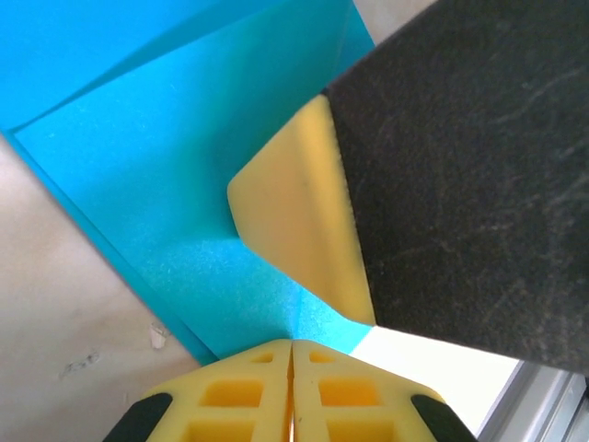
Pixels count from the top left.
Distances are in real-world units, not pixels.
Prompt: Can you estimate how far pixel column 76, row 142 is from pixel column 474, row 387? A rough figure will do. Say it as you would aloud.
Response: sixteen centimetres

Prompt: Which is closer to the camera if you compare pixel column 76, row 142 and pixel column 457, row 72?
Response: pixel column 457, row 72

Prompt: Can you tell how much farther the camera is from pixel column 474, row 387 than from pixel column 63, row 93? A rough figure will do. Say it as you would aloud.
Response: nine centimetres

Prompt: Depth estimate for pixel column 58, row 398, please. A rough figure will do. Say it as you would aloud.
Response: six centimetres

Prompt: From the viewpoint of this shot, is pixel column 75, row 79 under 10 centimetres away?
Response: yes

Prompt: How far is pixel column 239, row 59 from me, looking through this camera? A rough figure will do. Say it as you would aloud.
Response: eight centimetres

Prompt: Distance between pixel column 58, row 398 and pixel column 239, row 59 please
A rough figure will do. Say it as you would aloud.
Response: eight centimetres

